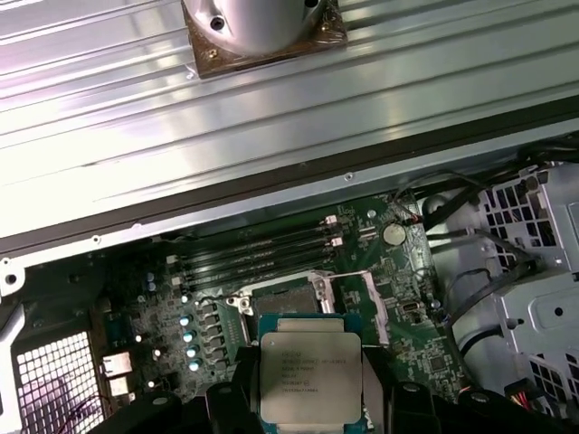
Find the cpu and give the pixel. Answer in JSON.
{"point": [309, 378]}

Say the depth of the spot at (479, 64). In cm, please. Roughly is fine. Answer in JSON.
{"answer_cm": 36}

